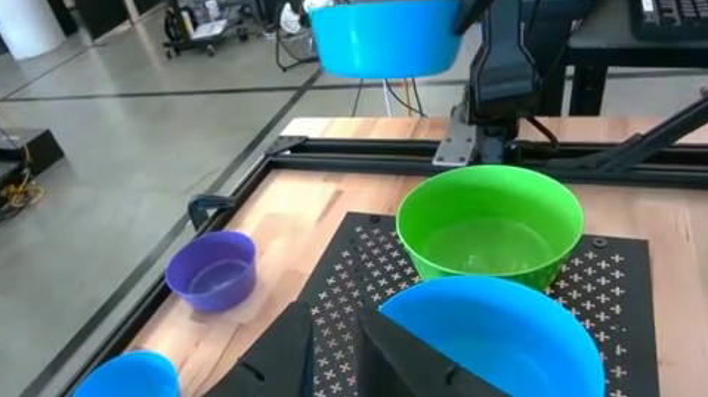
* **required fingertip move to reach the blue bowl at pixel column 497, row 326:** right 11 centimeters, then down 9 centimeters, then forward 15 centimeters
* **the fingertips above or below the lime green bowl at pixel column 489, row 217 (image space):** below
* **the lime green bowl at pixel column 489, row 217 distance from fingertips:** 30 centimeters
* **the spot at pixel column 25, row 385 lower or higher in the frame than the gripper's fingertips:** lower
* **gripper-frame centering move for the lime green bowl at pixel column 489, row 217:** right 14 centimeters, then down 5 centimeters
